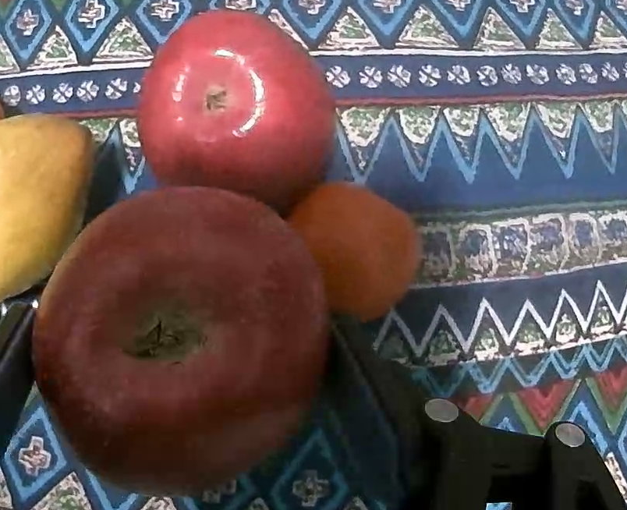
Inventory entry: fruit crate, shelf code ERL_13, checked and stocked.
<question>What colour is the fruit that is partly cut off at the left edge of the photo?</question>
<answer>Yellow</answer>
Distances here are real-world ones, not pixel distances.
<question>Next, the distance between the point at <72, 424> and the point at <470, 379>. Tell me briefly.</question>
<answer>roughly 14.3 cm</answer>
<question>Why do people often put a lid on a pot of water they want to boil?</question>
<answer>A lid keeps the heat in, so the water boils sooner.</answer>
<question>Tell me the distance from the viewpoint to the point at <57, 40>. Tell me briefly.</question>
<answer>That's 19.4 cm.</answer>
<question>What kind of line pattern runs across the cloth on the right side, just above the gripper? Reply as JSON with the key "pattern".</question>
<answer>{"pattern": "zigzag"}</answer>
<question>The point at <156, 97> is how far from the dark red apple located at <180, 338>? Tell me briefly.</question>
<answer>roughly 9.3 cm</answer>
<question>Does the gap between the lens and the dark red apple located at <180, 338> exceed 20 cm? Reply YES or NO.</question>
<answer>NO.</answer>
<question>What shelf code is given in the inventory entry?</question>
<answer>The shelf code is ERL_13.</answer>
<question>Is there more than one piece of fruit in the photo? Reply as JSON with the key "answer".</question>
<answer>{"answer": "yes"}</answer>
